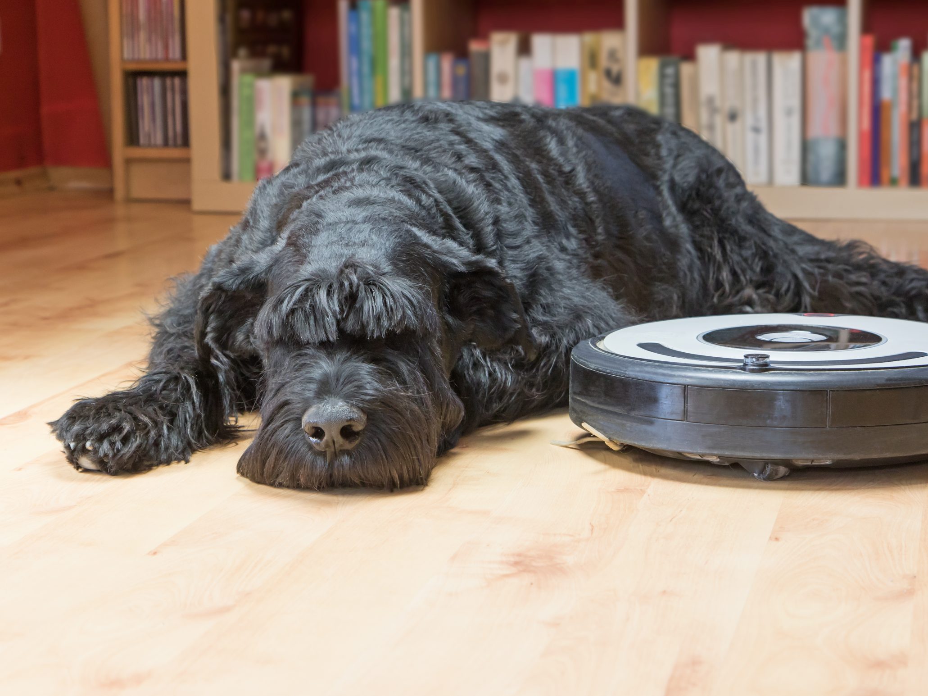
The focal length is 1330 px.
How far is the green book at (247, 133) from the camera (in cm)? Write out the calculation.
Endpoints: (246, 72), (245, 181)
Real span ≈ 38.9 cm
Span in pixels = √((246 - 245)² + (181 - 72)²) = 109 px
Distance from the camera = focal length · real span / span in pixels = 1330 · 38.9 / 109 = 474.7 cm
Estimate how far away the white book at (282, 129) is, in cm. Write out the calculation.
Endpoints: (280, 74), (281, 169)
Real span ≈ 34.1 cm
Span in pixels = √((281 - 280)² + (169 - 74)²) = 95 px
Distance from the camera = focal length · real span / span in pixels = 1330 · 34.1 / 95 = 477.4 cm
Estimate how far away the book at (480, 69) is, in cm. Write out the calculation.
Endpoints: (478, 38), (478, 100)
Real span ≈ 21.6 cm
Span in pixels = 100 - 38 = 62 px
Distance from the camera = focal length · real span / span in pixels = 1330 · 21.6 / 62 = 463.4 cm
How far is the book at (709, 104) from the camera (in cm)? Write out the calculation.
Endpoints: (711, 43), (712, 144)
Real span ≈ 34.6 cm
Span in pixels = √((712 - 711)² + (144 - 43)²) = 101 px
Distance from the camera = focal length · real span / span in pixels = 1330 · 34.6 / 101 = 455.6 cm
